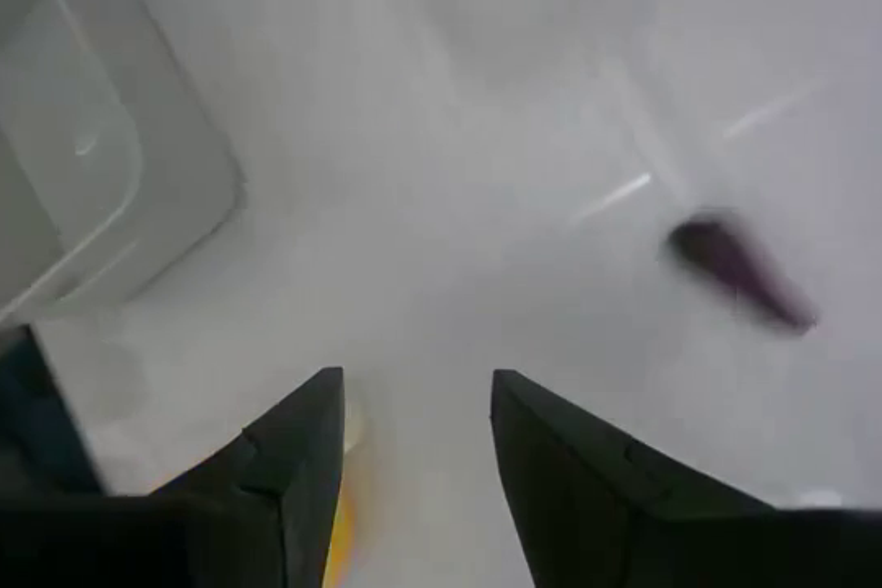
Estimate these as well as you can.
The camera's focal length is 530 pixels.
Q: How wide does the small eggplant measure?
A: 2.1cm
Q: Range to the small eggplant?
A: 20.4cm
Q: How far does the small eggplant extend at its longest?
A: 6.0cm
